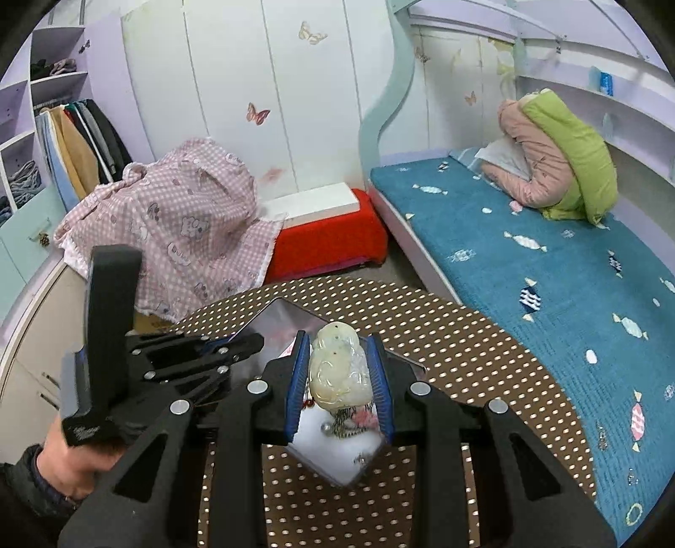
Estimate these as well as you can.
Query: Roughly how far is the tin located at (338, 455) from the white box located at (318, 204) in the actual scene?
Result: Roughly 1.158 meters.
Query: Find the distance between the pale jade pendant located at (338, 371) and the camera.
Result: Roughly 0.113 meters.
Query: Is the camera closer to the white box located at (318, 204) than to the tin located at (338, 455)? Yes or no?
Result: No.
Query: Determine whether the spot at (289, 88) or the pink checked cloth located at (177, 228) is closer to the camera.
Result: The pink checked cloth located at (177, 228).
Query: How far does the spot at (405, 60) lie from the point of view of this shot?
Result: Roughly 0.973 meters.
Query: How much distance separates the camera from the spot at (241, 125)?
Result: Roughly 1.105 meters.
